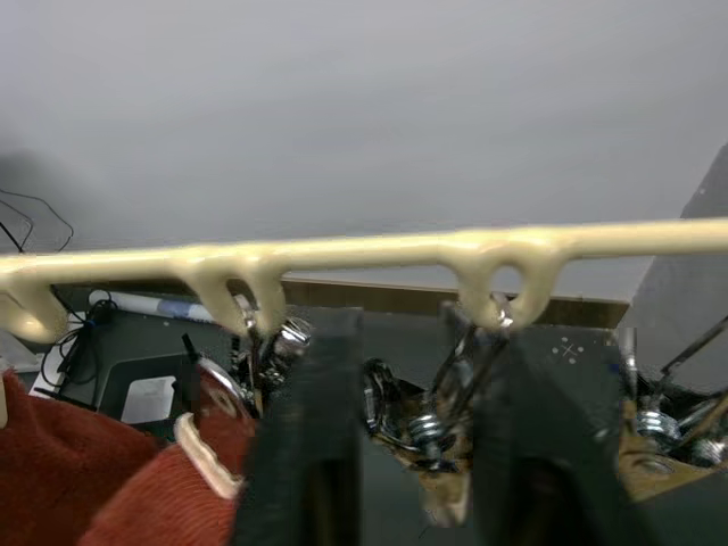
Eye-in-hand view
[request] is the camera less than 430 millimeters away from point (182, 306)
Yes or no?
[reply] No
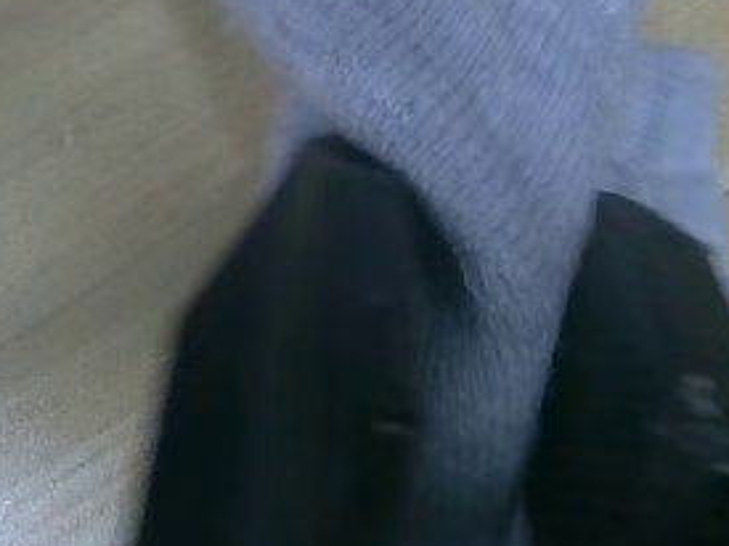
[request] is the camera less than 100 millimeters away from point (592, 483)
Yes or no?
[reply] Yes
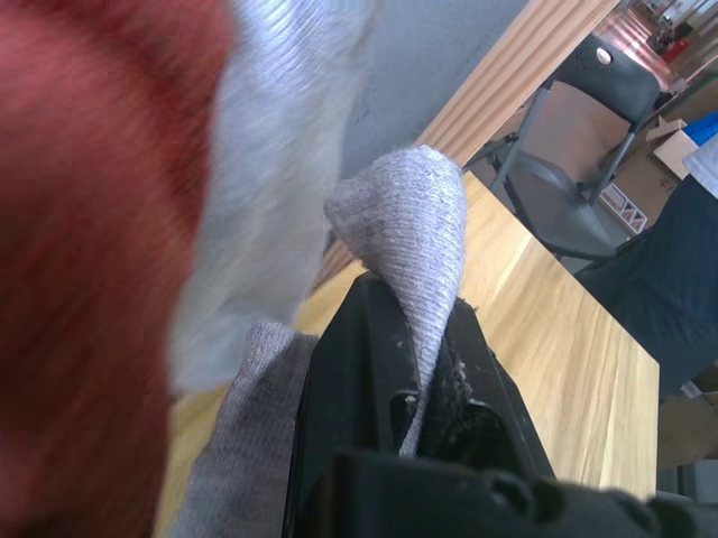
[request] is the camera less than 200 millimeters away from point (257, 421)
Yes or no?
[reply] Yes
